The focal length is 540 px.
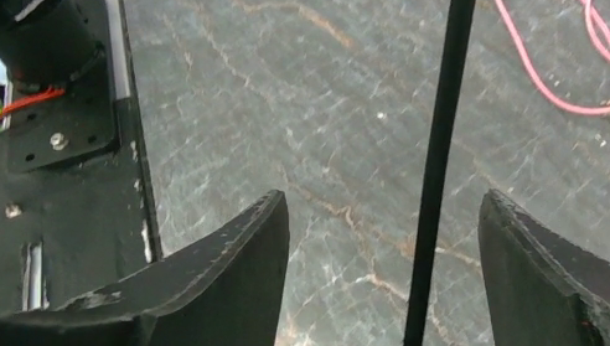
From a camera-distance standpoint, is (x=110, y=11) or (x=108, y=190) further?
(x=110, y=11)

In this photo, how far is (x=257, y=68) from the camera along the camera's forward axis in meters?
0.425

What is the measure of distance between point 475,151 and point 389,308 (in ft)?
0.395

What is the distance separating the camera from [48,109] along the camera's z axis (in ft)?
1.357

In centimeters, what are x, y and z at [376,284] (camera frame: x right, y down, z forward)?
(4.1, 6.2, 30.3)

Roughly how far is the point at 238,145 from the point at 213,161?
0.020 meters

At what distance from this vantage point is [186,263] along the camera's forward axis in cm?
9.8

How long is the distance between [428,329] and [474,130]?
142mm

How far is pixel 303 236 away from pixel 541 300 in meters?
0.249

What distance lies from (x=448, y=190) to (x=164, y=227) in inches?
7.01

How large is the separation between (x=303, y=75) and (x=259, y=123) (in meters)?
0.054

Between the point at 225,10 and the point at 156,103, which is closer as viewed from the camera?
the point at 156,103

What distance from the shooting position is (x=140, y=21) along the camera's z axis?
0.484 m

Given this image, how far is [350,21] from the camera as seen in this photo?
1.448 feet

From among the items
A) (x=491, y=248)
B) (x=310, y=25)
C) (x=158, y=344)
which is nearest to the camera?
(x=158, y=344)

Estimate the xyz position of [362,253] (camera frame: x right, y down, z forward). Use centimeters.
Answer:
(3.5, 4.7, 31.5)

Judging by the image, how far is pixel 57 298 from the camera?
1.086 ft

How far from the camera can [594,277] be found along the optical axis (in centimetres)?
8.1

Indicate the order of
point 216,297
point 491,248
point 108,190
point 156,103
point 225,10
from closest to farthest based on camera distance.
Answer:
1. point 216,297
2. point 491,248
3. point 108,190
4. point 156,103
5. point 225,10

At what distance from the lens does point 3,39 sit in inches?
15.16

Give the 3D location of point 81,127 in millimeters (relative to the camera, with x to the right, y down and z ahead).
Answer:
(-153, -33, 399)

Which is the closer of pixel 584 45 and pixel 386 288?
pixel 386 288

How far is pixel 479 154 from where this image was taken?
342mm
